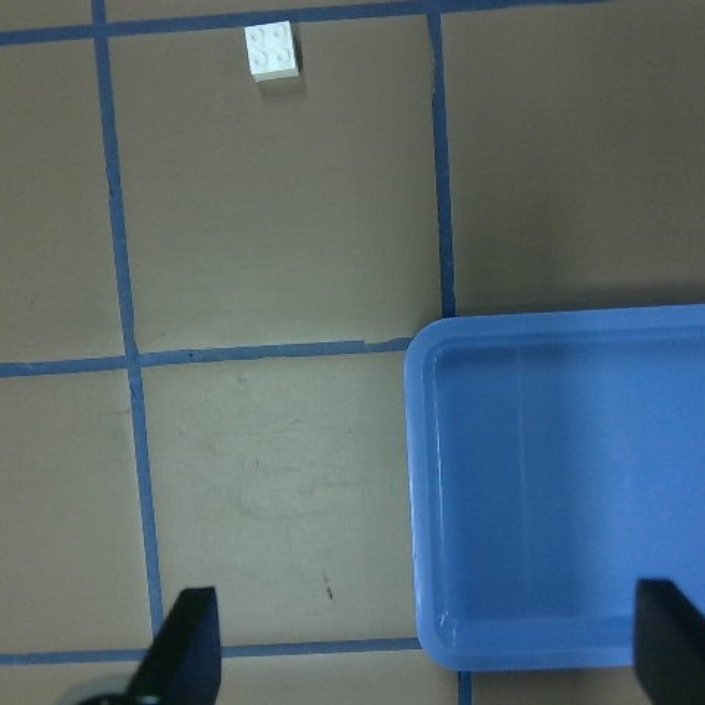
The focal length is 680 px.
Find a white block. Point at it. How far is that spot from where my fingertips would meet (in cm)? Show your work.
Where the fingertips would meet: at (421, 599), depth ≈ 16.0 cm
White block: at (270, 50), depth ≈ 47.0 cm
Forward = object depth - fingertip depth = 47.0 - 16.0 = 31.0 cm
Right of the fingertips ≈ -7.9 cm
Down from the fingertips ≈ -26.8 cm
Total distance = sqrt(forward^2 + right^2 + down^2) = sqrt(31.0^2 + (-7.9)^2 + (-26.8)^2) = 41.7 cm
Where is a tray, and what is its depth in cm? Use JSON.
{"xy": [594, 451], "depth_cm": 51.4}
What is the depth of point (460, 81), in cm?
48.9
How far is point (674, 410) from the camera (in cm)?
51.0
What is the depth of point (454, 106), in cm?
49.1
